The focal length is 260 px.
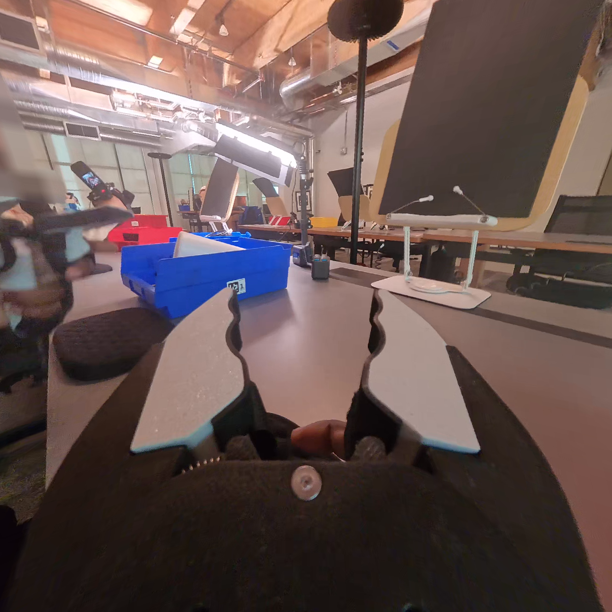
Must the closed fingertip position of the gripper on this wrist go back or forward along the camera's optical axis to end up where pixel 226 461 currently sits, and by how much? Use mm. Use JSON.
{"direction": "back", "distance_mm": 89}

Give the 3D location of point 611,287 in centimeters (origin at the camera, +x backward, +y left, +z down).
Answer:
(-142.0, -169.2, -10.5)

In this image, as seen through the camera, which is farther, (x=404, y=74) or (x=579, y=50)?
(x=404, y=74)

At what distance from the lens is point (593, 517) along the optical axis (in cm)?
15.7

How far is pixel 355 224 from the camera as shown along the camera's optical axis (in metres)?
1.77

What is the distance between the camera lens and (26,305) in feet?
0.81

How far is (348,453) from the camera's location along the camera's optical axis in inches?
7.00

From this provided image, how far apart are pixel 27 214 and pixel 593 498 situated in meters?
0.54

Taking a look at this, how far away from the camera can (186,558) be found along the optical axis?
0.04 meters

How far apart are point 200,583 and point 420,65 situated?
2.643 feet

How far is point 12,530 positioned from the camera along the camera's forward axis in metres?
0.25

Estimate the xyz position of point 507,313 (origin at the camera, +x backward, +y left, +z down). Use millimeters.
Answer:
(-467, -366, 14)

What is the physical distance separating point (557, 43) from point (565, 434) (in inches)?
22.57

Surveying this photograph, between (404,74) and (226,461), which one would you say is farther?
(404,74)

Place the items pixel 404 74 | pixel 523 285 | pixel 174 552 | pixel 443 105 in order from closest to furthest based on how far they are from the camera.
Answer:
pixel 174 552, pixel 443 105, pixel 523 285, pixel 404 74

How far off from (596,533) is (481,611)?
203mm

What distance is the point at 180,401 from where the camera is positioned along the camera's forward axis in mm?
69

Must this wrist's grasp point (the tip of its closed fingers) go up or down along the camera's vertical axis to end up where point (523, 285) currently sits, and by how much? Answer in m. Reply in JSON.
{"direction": "up", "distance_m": 0.111}

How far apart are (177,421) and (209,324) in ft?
0.13

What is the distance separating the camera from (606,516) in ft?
0.52

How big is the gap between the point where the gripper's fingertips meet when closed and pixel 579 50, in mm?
598

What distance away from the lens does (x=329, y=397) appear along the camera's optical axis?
257 millimetres

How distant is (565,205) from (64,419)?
270.7 cm

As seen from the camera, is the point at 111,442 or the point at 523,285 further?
the point at 523,285

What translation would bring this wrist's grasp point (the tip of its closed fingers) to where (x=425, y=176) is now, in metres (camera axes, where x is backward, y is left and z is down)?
(-0.393, -0.250, -0.263)

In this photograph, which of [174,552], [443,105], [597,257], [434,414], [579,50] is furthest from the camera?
[597,257]

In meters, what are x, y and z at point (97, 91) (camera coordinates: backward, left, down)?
(-4.683, 3.811, -3.910)
